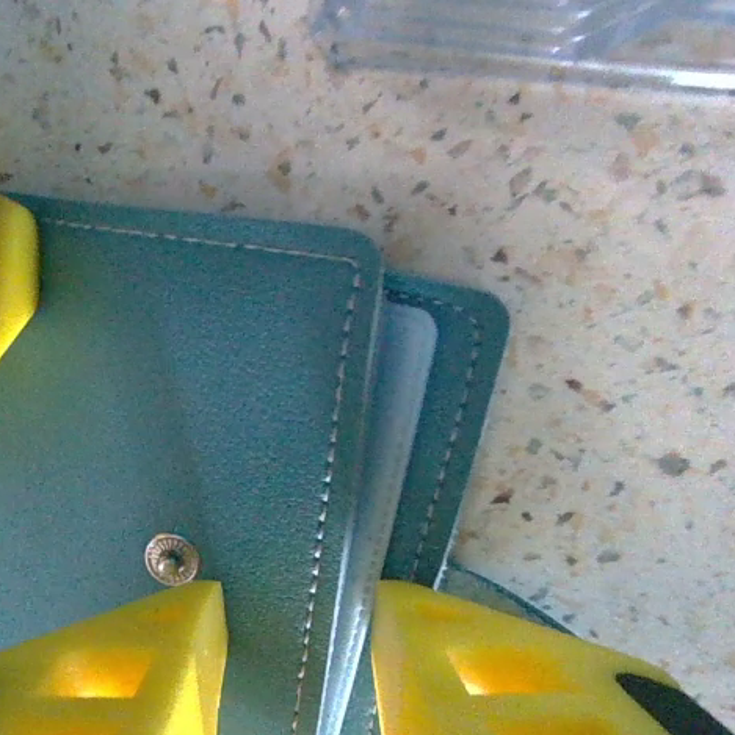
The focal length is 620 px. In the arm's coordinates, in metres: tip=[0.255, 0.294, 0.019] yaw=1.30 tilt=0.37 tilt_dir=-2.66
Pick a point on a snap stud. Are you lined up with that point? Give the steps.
Snap stud: pixel (170, 557)
Spot straight below the gripper: (294, 610)
Offset right in the picture ≈ -0.018 m
Offset up in the picture ≈ 0.009 m
Picture right, in the arm's axes = (cos(yaw), sin(yaw)) = (cos(1.30), sin(1.30)) = (0.267, 0.964)
Picture up, in the arm's axes = (-sin(yaw), cos(yaw)) = (-0.964, 0.267)
Move = offset right · picture right + offset up · picture up = -0.018 · (0.267, 0.964) + 0.009 · (-0.964, 0.267) = (-0.013, -0.015) m
Target = tip + move = (0.255, 0.294) + (-0.013, -0.015) = (0.242, 0.279) m
Length of the move = √((-0.013)² + (-0.015)²) = 0.01985 m
Lined up (within 0.02 m)? 0.01985 < 0.02, so yes
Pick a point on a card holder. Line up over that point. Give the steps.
Card holder: pixel (159, 392)
Spot straight below the gripper: (294, 610)
Offset right in the picture ≈ -0.019 m
Offset up in the picture ≈ 0.034 m
Picture right, in the arm's axes = (cos(yaw), sin(yaw)) = (cos(1.30), sin(1.30)) = (0.267, 0.964)
Picture up, in the arm's axes = (-sin(yaw), cos(yaw)) = (-0.964, 0.267)
Move = offset right · picture right + offset up · picture up = -0.019 · (0.267, 0.964) + 0.034 · (-0.964, 0.267) = (-0.038, -0.009) m
Target = tip + move = (0.255, 0.294) + (-0.038, -0.009) = (0.217, 0.285) m
Length of the move = √((-0.038)² + (-0.009)²) = 0.039 m
Lined up before moving (within 0.02 m)? 0.039 ≥ 0.02, so no
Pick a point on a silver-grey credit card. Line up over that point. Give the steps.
Silver-grey credit card: pixel (398, 392)
Spot straight below the gripper: (294, 610)
Offset right in the picture ≈ 0.015 m
Offset up in the picture ≈ 0.035 m
Picture right, in the arm's axes = (cos(yaw), sin(yaw)) = (cos(1.30), sin(1.30)) = (0.267, 0.964)
Picture up, in the arm's axes = (-sin(yaw), cos(yaw)) = (-0.964, 0.267)
Move = offset right · picture right + offset up · picture up = 0.015 · (0.267, 0.964) + 0.035 · (-0.964, 0.267) = (-0.030, 0.024) m
Target = tip + move = (0.255, 0.294) + (-0.030, 0.024) = (0.225, 0.318) m
Length of the move = √((-0.030)² + 0.024²) = 0.038 m
Lined up before moving (within 0.02 m)? 0.038 ≥ 0.02, so no
